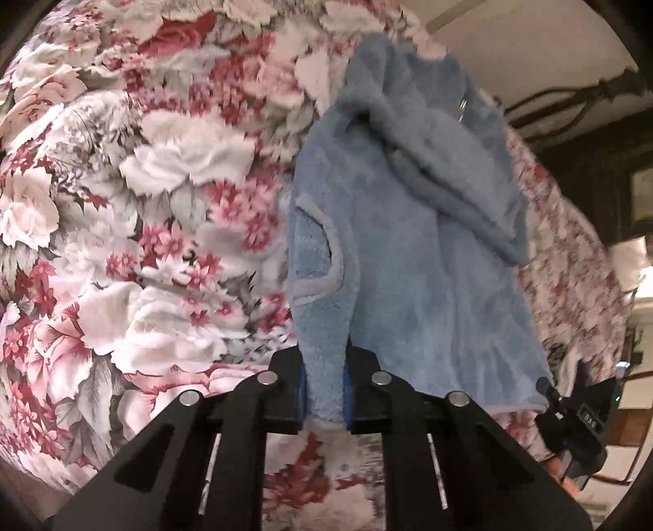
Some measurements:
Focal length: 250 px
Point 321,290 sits 113 mm from the camera.
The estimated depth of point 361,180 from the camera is 196 mm.
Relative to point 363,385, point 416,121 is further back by 143 mm.
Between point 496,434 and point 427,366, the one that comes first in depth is point 496,434.
